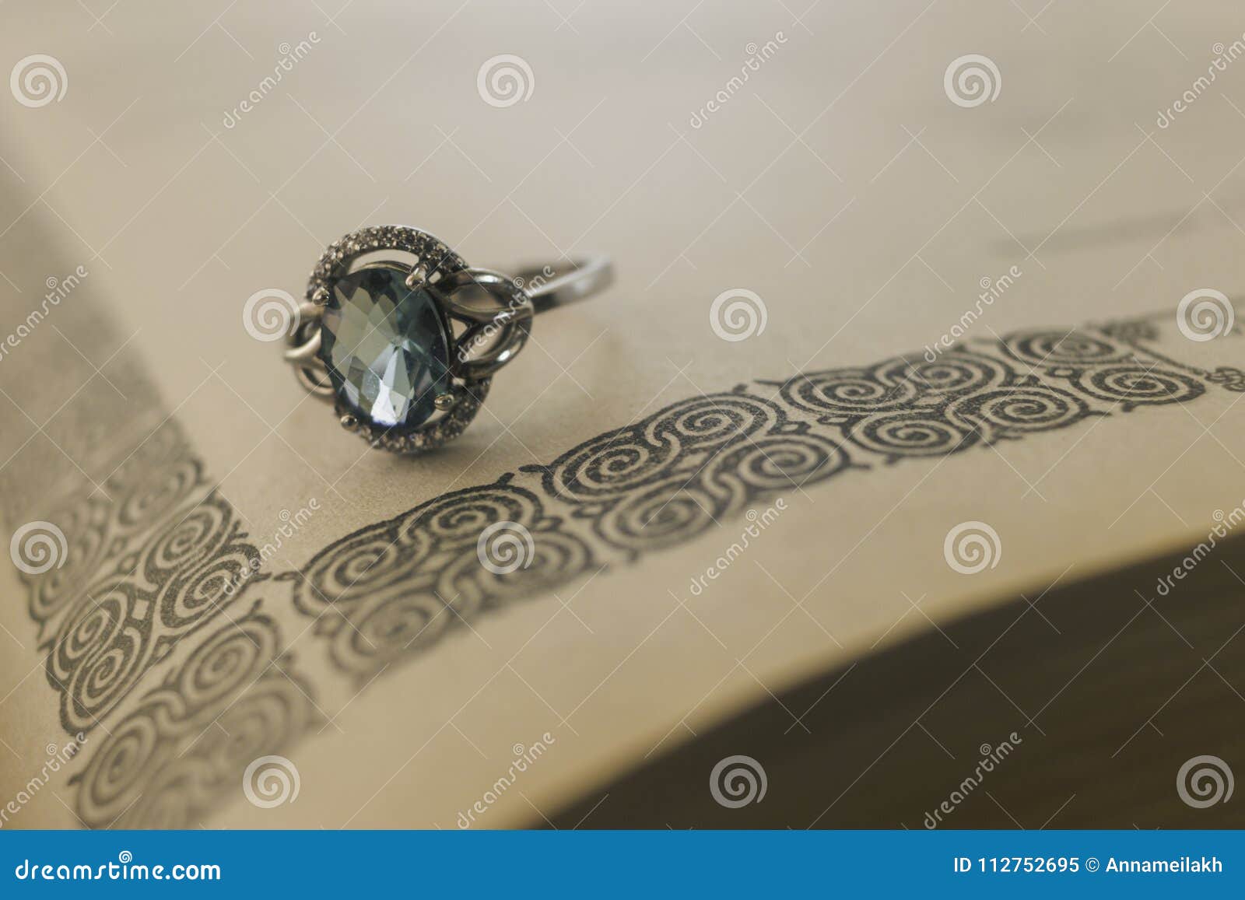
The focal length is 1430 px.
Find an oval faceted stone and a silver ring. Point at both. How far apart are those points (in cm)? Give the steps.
Oval faceted stone: pixel (385, 348), depth ~ 7.6 cm
Silver ring: pixel (417, 330), depth ~ 7.6 cm
Difference across the image ~ 0.2 cm
Depth difference = 7.6 - 7.6 = 0.0 cm
Straight-line distance = sqrt(difference across the image**2 + depth difference**2) = sqrt(0.2**2 + 0.0**2) = 0.2 cm
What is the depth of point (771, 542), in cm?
6.8
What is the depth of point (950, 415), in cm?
7.6
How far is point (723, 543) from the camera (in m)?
0.068
